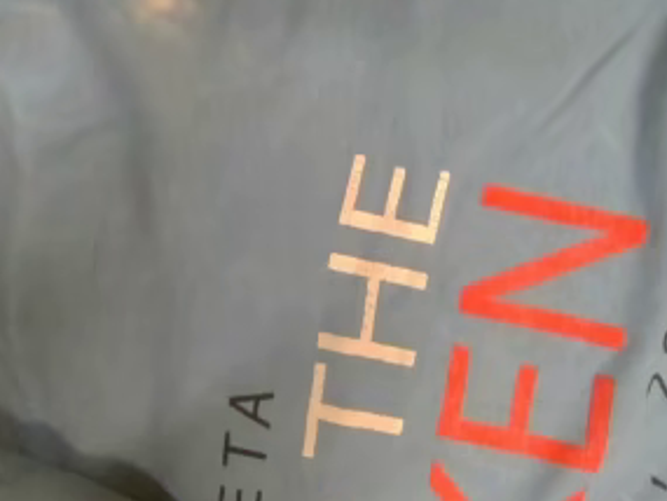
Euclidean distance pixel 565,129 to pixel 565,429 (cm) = 9.9
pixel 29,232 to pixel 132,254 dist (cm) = 3.3
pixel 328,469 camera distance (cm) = 24.7
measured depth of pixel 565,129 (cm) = 25.9
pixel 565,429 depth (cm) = 26.0
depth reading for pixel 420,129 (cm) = 25.1
